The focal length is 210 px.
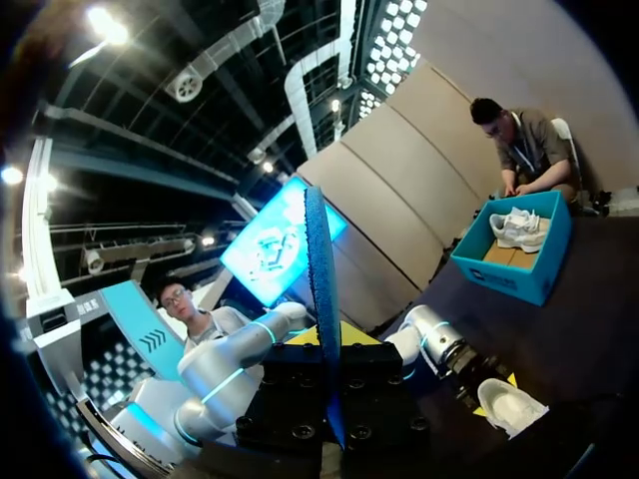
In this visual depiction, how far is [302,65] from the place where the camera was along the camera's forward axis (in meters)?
3.43

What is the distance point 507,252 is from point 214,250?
7.40 meters

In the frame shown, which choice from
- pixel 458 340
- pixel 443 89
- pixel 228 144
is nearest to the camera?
pixel 458 340

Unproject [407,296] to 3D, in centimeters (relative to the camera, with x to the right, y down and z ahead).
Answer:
(78.0, 54.3, 208.2)

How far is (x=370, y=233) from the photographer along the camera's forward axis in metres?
1.99

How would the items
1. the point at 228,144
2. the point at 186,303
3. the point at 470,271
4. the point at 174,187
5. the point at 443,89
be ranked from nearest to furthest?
the point at 470,271 < the point at 186,303 < the point at 443,89 < the point at 174,187 < the point at 228,144

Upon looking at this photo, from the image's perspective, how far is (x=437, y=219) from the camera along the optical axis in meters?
2.21

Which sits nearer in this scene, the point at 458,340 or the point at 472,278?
the point at 458,340

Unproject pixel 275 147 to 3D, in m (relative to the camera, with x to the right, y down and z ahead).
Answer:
(-1.834, -3.066, 5.887)

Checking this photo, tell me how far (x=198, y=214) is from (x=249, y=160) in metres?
2.26

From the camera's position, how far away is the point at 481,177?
205.4 centimetres

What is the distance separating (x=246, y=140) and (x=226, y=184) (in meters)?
1.43

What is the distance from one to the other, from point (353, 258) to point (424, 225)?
92.6cm

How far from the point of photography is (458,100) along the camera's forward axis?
5.788ft

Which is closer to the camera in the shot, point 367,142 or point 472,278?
point 472,278

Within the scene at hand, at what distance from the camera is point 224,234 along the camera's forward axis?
245.24 inches

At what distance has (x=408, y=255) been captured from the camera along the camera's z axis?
2.07 m

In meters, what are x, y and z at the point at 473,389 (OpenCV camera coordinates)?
(0.301, 0.311, 0.296)

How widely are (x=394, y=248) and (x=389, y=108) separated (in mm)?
1676

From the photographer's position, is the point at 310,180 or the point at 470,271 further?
the point at 310,180

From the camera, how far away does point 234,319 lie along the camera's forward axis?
1.05 meters

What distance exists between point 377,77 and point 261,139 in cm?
378.2

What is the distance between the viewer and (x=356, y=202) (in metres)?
2.01
